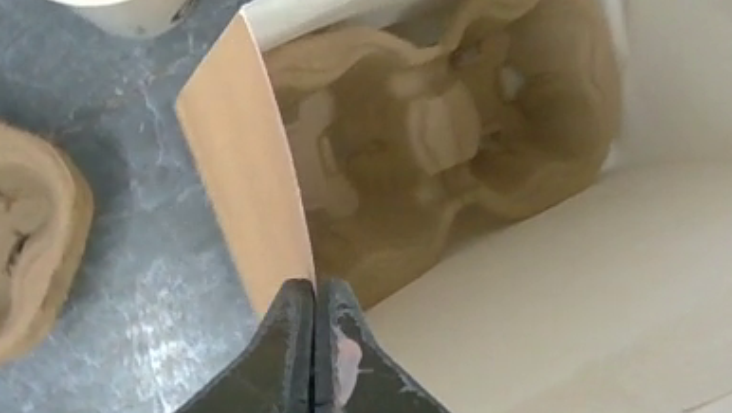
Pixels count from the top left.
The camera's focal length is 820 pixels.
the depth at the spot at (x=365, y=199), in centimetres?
Close to 34.3cm.
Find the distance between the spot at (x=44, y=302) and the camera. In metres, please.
It's about 0.339m away.
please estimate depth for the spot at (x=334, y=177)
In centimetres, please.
Somewhere near 34.1cm.
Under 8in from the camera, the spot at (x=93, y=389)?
No
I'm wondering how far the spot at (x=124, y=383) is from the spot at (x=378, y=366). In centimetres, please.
Around 34.4cm.
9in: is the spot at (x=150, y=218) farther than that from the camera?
Yes
